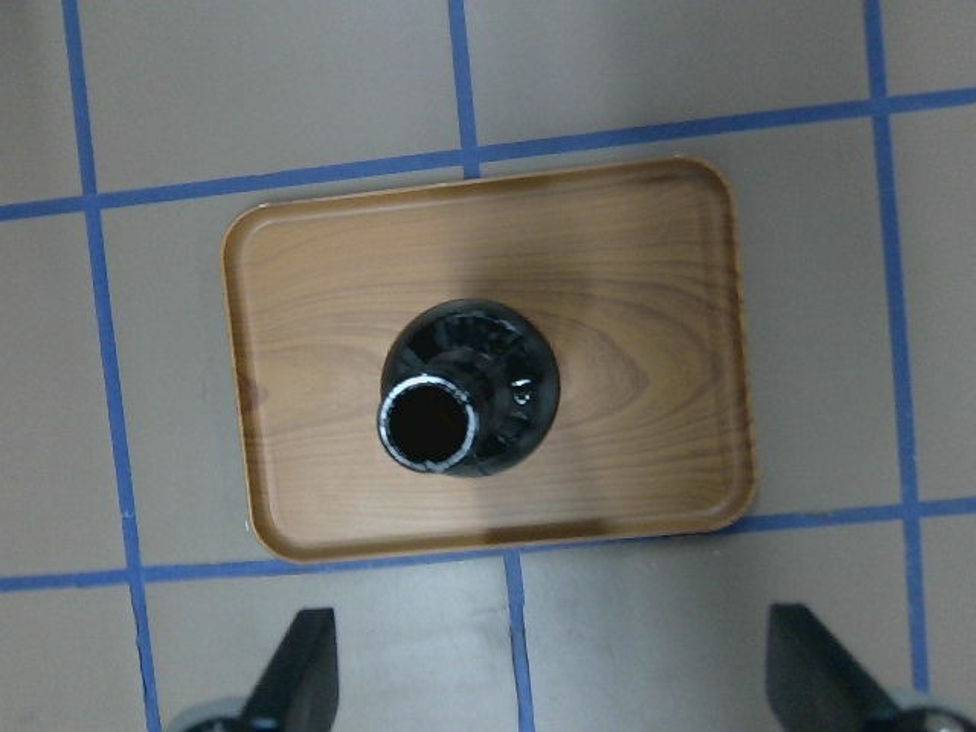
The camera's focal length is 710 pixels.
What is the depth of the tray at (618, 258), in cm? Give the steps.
Physical span: about 31.1 cm
Edge pixels: (238, 390), (741, 339)
Span in the image = sqrt((741 - 238)^2 + (390 - 339)^2) = 506 px
Distance = focal length * physical span / span in the image = 710 * 31.1 / 506 = 43.6 cm
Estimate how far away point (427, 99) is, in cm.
43.0
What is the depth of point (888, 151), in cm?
41.6
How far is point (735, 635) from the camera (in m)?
0.43
